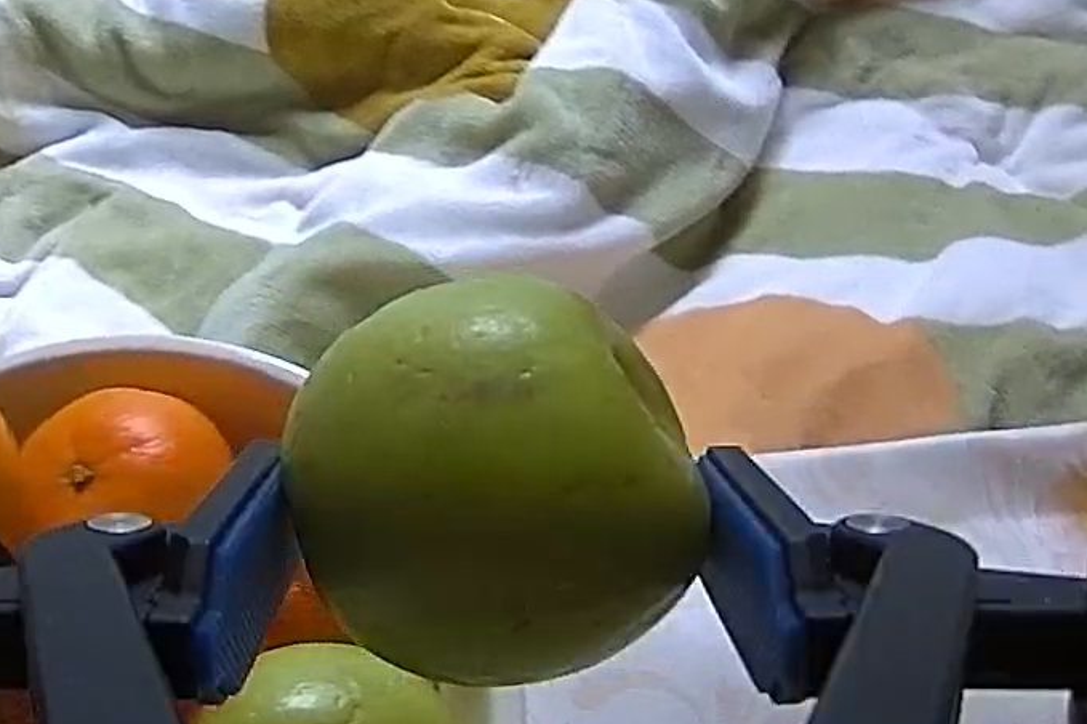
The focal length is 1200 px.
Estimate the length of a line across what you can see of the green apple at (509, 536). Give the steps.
Actual span ≈ 4.3 cm
Opposite edges: (416, 292), (562, 673)
Span in the image = √((562 − 416)² + (673 − 292)²) = 408 px
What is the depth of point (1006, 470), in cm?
27.3
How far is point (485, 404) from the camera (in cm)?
11.4
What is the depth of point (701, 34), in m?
0.600
